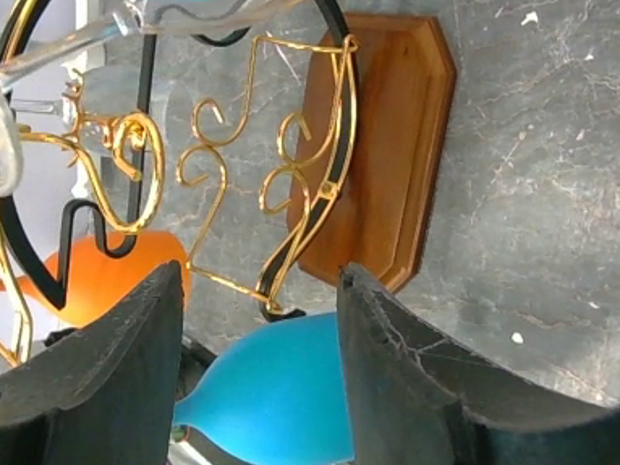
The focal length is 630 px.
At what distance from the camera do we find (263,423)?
1.011 feet

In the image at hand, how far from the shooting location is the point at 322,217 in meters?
0.468

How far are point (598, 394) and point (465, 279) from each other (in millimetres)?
106

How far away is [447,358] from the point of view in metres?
0.092

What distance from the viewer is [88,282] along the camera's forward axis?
44.0 cm

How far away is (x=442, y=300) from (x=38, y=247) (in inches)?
25.66

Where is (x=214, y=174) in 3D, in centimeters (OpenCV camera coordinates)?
(-9.9, -6.0, 64.3)

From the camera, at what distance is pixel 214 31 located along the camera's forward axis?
0.269m

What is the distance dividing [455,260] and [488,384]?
1.229 ft

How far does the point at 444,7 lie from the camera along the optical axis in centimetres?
43.9

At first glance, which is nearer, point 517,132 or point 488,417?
point 488,417

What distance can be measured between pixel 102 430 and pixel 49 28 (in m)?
0.867

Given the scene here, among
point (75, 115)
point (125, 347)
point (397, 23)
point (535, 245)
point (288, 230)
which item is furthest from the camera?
point (288, 230)

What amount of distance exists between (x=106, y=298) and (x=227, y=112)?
25.2 cm

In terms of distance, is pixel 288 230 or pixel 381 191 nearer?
pixel 381 191

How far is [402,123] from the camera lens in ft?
1.486

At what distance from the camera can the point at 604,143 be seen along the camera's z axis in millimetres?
373

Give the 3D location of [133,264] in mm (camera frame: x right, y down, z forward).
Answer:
(-129, 24, 455)

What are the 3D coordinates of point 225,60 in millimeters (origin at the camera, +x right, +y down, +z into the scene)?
(-84, -171, 620)

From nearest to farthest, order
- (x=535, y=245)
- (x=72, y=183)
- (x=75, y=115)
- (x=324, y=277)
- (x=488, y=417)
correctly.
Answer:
(x=488, y=417) → (x=75, y=115) → (x=535, y=245) → (x=324, y=277) → (x=72, y=183)

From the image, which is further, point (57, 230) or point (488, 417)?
point (57, 230)

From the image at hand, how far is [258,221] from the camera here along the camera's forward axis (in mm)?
598

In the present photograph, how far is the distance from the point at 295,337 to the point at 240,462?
351 mm
